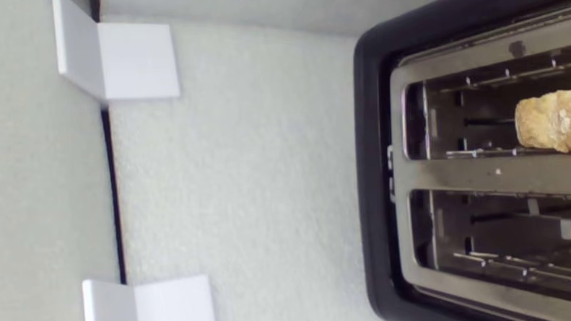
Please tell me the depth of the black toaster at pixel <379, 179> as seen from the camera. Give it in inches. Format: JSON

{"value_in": 15.8}

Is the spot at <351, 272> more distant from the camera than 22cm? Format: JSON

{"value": true}

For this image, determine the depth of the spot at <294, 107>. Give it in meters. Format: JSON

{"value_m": 0.535}

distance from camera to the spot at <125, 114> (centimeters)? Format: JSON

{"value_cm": 47.4}

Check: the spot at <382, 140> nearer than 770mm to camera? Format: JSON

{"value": true}

